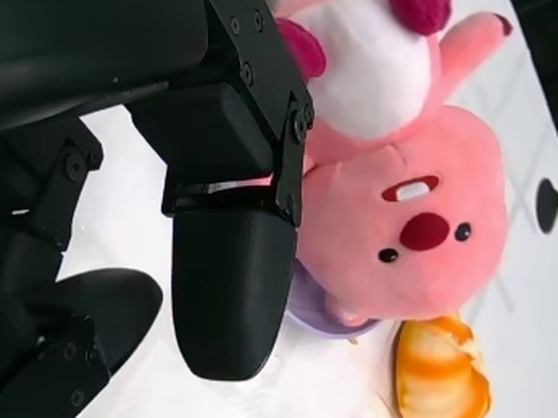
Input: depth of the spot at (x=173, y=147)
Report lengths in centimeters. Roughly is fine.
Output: 13 cm
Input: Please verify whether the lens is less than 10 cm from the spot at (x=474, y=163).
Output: no
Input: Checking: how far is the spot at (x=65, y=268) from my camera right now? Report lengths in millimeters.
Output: 269 mm
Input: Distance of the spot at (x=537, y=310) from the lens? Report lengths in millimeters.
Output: 679 mm
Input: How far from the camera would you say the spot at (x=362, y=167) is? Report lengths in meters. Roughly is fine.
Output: 0.31 m
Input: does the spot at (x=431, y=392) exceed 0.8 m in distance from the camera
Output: no
